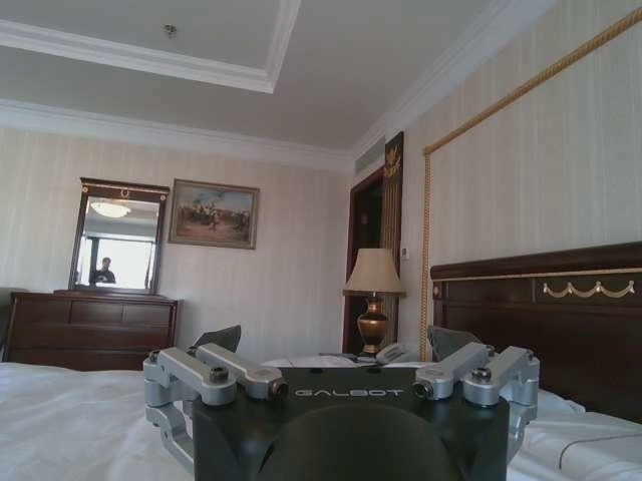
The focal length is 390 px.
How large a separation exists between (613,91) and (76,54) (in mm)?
3000

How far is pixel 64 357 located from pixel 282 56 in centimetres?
260.6

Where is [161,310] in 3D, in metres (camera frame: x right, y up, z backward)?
(-1.205, -0.515, -3.042)

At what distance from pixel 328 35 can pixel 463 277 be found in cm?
157.4

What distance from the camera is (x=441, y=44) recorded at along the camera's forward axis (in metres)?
2.327

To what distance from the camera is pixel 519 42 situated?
1848 millimetres

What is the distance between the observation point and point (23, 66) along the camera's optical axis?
108.65 inches

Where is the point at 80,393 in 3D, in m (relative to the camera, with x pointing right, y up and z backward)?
(-0.731, -0.464, -1.210)

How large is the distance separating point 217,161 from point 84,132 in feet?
3.817

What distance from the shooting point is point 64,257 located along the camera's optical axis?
3317 millimetres

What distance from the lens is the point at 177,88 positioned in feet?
9.749

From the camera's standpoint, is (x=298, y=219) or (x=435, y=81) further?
(x=298, y=219)

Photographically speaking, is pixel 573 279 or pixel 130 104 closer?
pixel 573 279

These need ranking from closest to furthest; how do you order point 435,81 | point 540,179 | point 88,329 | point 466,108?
point 540,179 → point 466,108 → point 435,81 → point 88,329

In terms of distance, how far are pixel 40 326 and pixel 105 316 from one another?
0.429m

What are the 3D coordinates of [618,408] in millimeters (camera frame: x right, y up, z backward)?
(912, -498, -1181)

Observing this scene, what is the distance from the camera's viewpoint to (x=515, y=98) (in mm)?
1826

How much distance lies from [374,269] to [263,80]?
1627mm

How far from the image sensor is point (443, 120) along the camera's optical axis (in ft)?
7.975

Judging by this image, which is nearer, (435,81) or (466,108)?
(466,108)

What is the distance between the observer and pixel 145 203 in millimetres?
3499

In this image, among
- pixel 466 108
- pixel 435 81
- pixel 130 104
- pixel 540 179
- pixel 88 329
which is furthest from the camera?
pixel 130 104

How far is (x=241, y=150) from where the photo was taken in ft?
12.475
